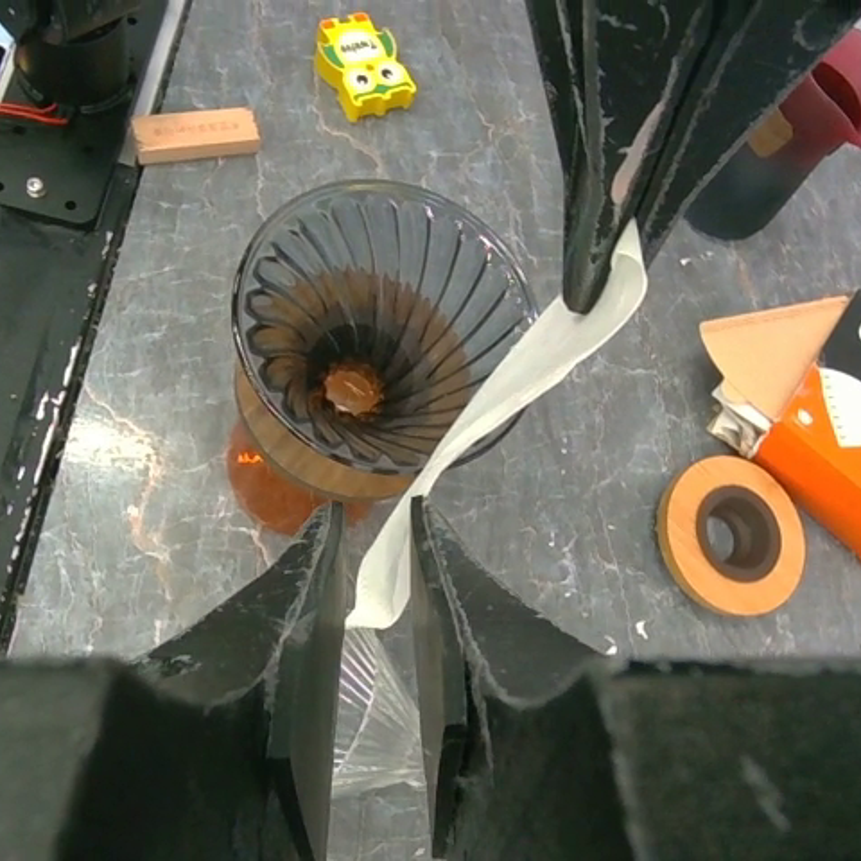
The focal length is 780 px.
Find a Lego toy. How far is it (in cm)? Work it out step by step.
Location: (359, 67)
Opposite edges: (327, 81), (398, 49)
Span in the image = sqrt((398 - 327)^2 + (81 - 49)^2) = 78 px
True span ≈ 5.5 cm
Depth = focal length * true span / span in the image = 780 * 5.5 / 78 = 55.0 cm
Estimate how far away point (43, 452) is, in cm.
41.4
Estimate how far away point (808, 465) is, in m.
0.49
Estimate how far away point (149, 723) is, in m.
0.04
